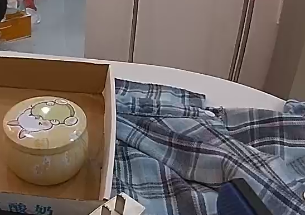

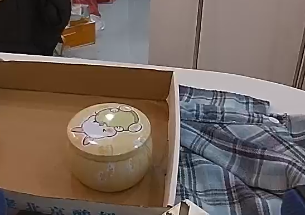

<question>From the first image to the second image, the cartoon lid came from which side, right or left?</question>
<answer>left</answer>
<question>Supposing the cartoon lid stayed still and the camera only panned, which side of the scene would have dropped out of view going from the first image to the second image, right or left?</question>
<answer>right</answer>
